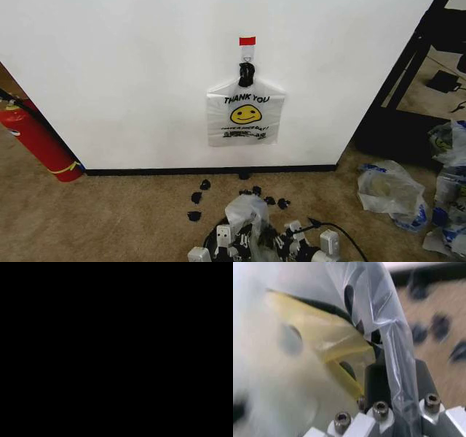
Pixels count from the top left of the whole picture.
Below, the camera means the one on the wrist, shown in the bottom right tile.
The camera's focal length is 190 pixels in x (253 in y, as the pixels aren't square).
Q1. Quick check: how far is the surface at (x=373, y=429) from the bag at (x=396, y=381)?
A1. Looks like 23 millimetres.

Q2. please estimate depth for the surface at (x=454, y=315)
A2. Approximately 411 millimetres.

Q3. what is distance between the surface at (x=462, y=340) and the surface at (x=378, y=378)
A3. About 349 millimetres apart.

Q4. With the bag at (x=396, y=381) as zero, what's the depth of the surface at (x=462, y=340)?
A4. 287 millimetres farther.

